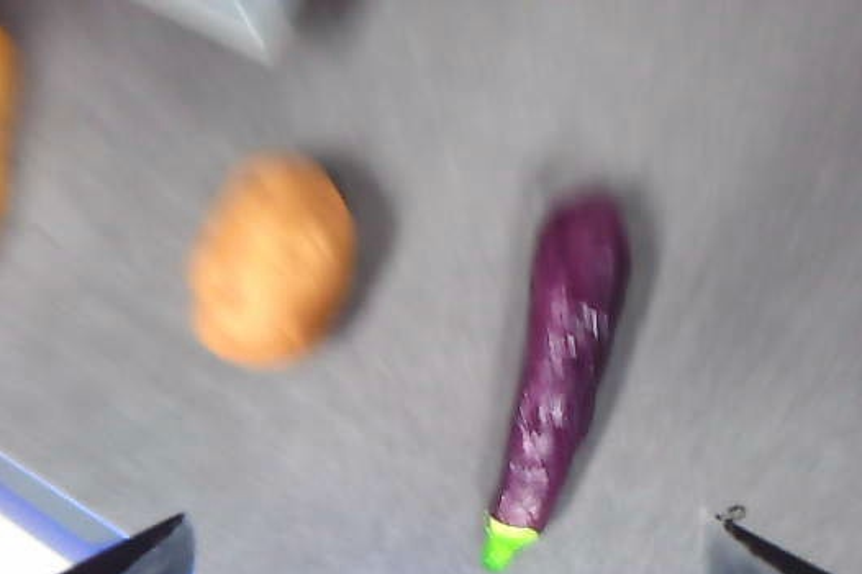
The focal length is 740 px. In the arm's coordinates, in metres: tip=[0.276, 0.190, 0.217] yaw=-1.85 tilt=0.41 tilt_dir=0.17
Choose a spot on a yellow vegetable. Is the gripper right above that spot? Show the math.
Yellow vegetable: pixel (271, 279)
Where the gripper would land: (533, 451)
Gap right in the image ≈ -0.107 m
Gap up in the image ≈ 0.070 m
Image right, in the arm's axes = (cos(yaw), sin(yaw)) = (cos(-1.85), sin(-1.85)) = (-0.276, -0.961)
Image up, in the arm's axes = (-sin(yaw), cos(yaw)) = (0.961, -0.276)
Move = gap right · image right + gap up · image up = -0.107 · (-0.276, -0.961) + 0.070 · (0.961, -0.276) = (0.097, 0.084) m
New position = tip + move = (0.276, 0.190) + (0.097, 0.084) = (0.373, 0.274) m
Length of the move = √(0.097² + 0.084²) = 0.128 m
Lined up (within 0.02 m)? 0.128 ≥ 0.02, so no
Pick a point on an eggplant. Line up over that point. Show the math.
Eggplant: pixel (580, 269)
Where the gripper would land: (533, 451)
Gap right in the image ≈ 0.019 m
Gap up in the image ≈ 0.074 m
Image right, in the arm's axes = (cos(yaw), sin(yaw)) = (cos(-1.85), sin(-1.85)) = (-0.276, -0.961)
Image up, in the arm's axes = (-sin(yaw), cos(yaw)) = (0.961, -0.276)
Move = gap right · image right + gap up · image up = 0.019 · (-0.276, -0.961) + 0.074 · (0.961, -0.276) = (0.066, -0.039) m
New position = tip + move = (0.276, 0.190) + (0.066, -0.039) = (0.342, 0.151) m
Length of the move = √(0.066² + (-0.039)²) = 0.077 m
Lined up before the move (within 0.02 m)? 0.077 ≥ 0.02, so no
